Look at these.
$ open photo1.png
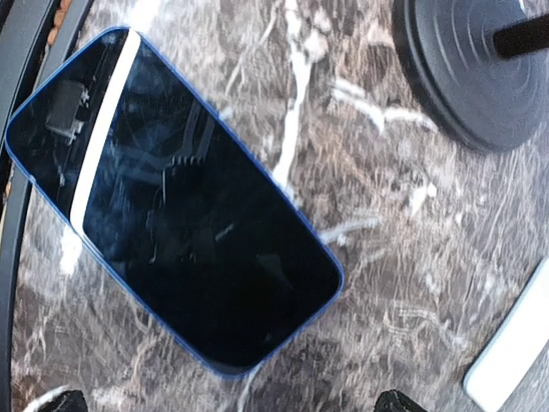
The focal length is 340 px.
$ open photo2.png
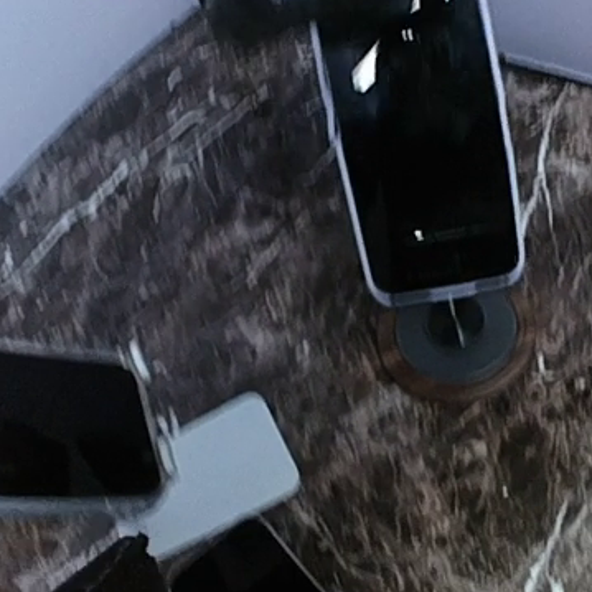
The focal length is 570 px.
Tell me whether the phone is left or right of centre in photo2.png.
Right
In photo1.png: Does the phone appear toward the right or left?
Left
